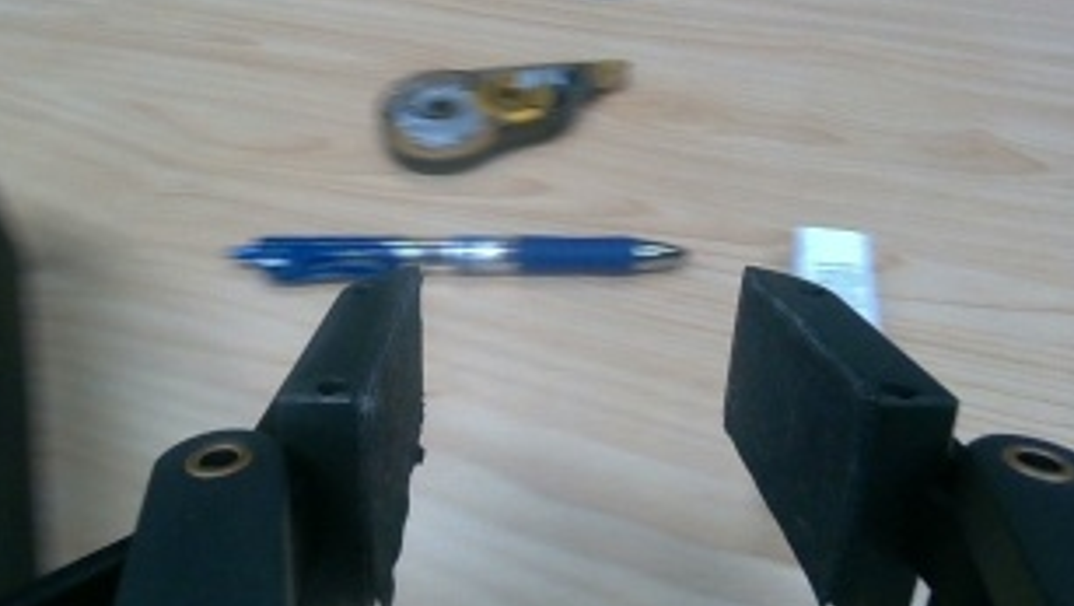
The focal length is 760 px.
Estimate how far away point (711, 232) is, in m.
0.25
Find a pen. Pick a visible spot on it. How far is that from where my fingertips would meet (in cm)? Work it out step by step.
Where the fingertips would meet: at (562, 341), depth: about 11.2 cm
Pen: at (463, 253), depth: about 24.1 cm
Ahead = object depth - fingertip depth = 24.1 - 11.2 = 12.9 cm
Right of the fingertips: about -2.1 cm
Down from the fingertips: about -2.0 cm
Straight-line distance = sqrt(ahead^2 + right^2 + down^2) = sqrt(12.9^2 + (-2.1)^2 + (-2.0)^2) = 13.2 cm
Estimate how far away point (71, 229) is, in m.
0.28
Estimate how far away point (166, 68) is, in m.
0.35
